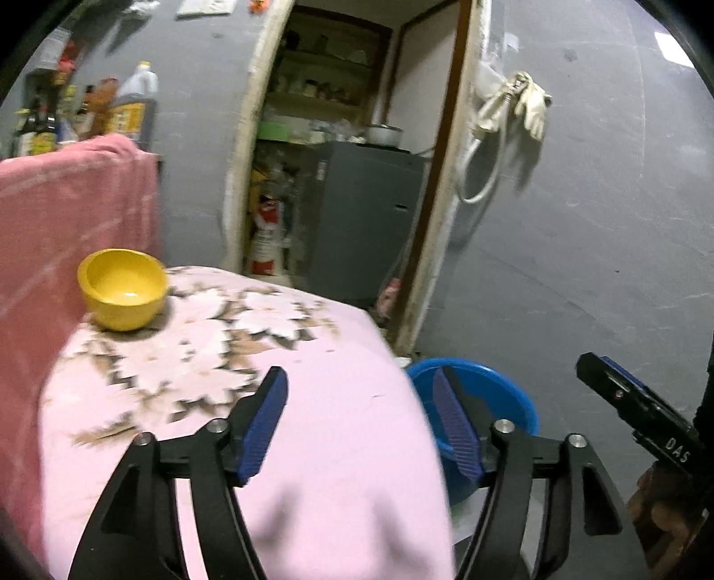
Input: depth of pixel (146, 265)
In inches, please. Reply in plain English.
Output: From the lens, pixel (146, 265) is about 12.8 inches away.
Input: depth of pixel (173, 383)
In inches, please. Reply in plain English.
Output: From the lens, pixel (173, 383) is about 9.5 inches away.
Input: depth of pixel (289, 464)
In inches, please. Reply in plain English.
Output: From the lens, pixel (289, 464) is about 8.2 inches away.
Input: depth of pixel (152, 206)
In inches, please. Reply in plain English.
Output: From the lens, pixel (152, 206) is about 18.9 inches away.
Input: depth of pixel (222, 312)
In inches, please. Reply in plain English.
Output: From the lens, pixel (222, 312) is about 14.3 inches away.
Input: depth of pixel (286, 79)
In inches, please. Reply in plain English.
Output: From the lens, pixel (286, 79) is about 56.9 inches away.
